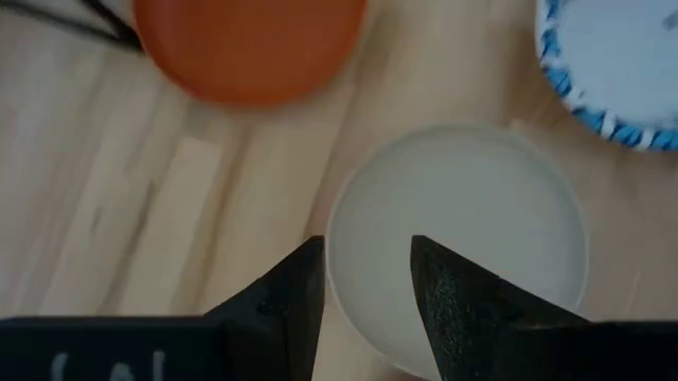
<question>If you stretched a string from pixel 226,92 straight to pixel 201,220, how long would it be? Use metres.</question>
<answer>0.114 m</answer>
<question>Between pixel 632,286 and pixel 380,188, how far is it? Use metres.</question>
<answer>0.228 m</answer>
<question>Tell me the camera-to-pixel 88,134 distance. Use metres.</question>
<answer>0.311 m</answer>
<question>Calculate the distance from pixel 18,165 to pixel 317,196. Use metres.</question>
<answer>0.278 m</answer>
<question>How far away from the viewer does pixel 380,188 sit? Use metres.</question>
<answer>0.298 m</answer>
